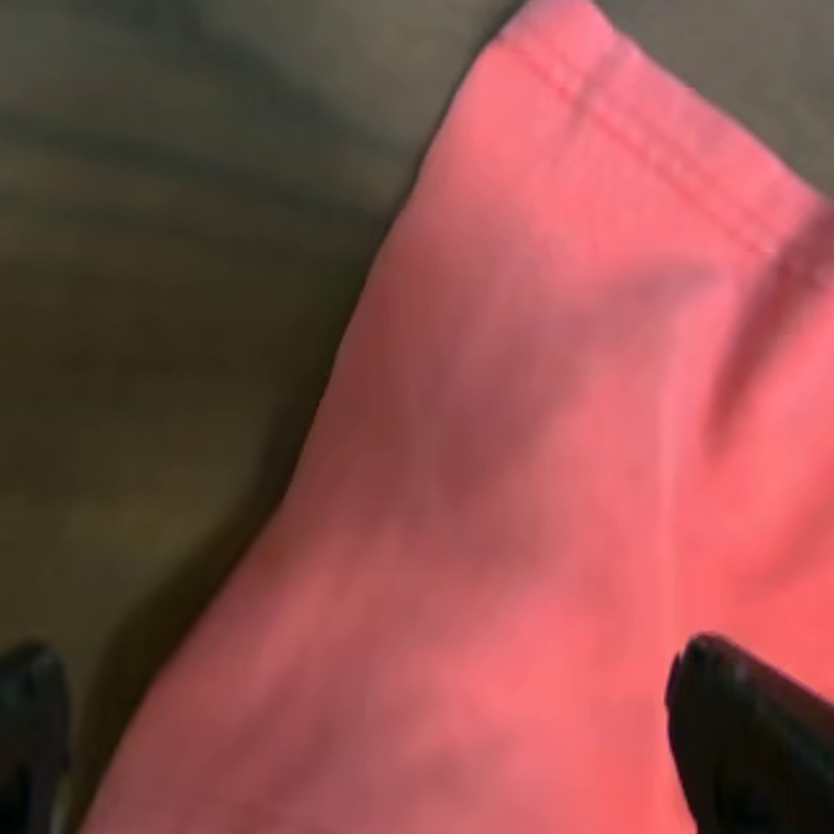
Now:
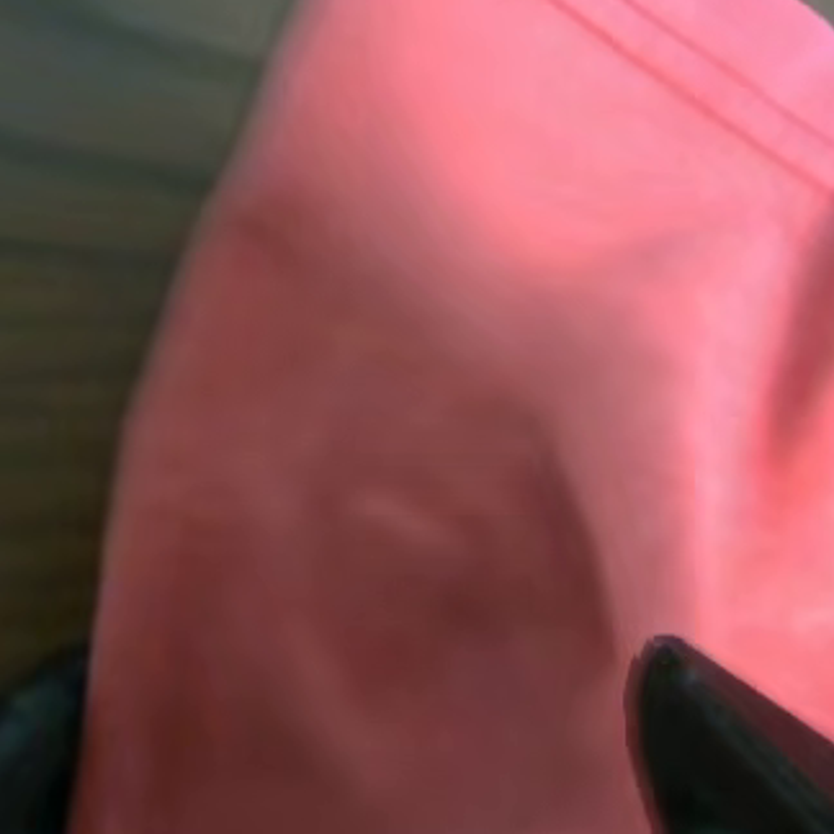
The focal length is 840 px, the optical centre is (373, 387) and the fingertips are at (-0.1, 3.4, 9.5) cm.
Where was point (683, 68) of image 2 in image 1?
[683, 174]
